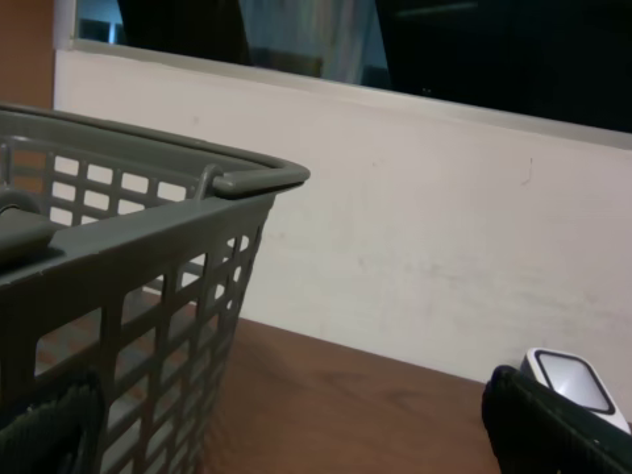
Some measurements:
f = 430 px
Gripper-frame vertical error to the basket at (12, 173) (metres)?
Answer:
Down 0.039 m
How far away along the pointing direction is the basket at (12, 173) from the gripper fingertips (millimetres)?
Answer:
~280 mm
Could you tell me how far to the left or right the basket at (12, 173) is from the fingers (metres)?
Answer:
Left 0.240 m
